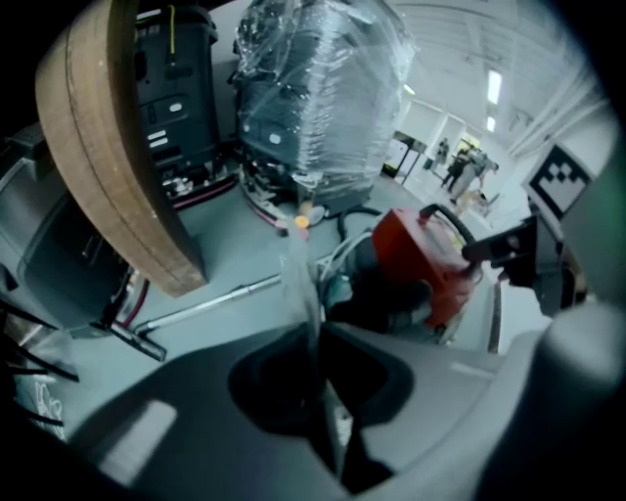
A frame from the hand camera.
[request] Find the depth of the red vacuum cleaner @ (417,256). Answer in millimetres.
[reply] 156 millimetres
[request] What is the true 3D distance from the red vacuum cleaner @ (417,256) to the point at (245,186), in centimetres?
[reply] 82.1 centimetres
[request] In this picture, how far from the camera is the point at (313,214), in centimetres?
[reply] 69.8 centimetres
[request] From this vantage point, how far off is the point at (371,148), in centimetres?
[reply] 57.1 centimetres
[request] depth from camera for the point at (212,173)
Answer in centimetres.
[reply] 75.6 centimetres
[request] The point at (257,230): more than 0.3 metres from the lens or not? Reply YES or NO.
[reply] YES
